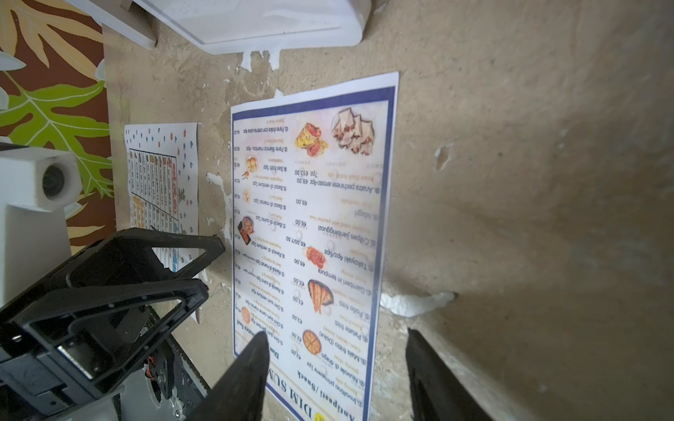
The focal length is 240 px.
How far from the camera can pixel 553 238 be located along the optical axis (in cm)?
7.8

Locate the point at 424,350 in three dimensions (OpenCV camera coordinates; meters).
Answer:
(0.030, 0.045, 0.081)

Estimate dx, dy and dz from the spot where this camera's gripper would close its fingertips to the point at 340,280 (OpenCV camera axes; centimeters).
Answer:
(0.2, -1.3, 4.1)

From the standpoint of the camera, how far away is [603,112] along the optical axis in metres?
0.069

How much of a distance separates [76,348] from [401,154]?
0.680 feet

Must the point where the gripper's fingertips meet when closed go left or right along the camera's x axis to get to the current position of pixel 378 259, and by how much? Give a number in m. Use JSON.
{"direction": "right", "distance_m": 0.021}

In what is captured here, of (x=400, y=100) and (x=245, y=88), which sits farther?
(x=245, y=88)

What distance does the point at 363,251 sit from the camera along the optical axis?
0.124 m

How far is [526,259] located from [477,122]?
1.92 inches

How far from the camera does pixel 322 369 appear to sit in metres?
0.151

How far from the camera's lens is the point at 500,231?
0.285 feet

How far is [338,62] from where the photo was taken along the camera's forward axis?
0.125 m

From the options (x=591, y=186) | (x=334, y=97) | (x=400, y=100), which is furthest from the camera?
(x=334, y=97)

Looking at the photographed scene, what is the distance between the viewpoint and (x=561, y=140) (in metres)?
0.075

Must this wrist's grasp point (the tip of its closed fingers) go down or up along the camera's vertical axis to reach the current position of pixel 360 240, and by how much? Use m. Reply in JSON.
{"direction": "up", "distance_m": 0.036}

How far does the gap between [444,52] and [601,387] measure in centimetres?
11.8

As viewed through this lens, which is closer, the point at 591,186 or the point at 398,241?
the point at 591,186

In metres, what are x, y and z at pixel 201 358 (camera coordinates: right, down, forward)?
(-0.159, 0.164, 0.278)

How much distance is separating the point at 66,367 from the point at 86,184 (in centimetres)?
58.1

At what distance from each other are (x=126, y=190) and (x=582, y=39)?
60.1cm

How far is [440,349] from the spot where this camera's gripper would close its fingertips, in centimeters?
4.7

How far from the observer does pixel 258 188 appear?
6.97 inches

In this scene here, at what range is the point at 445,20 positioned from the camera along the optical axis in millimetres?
92

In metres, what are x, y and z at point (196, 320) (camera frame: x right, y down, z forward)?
(-0.163, 0.120, 0.276)

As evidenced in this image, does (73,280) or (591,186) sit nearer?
(591,186)

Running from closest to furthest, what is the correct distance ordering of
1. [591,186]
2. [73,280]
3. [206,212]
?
[591,186], [73,280], [206,212]

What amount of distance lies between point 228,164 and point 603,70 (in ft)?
0.718
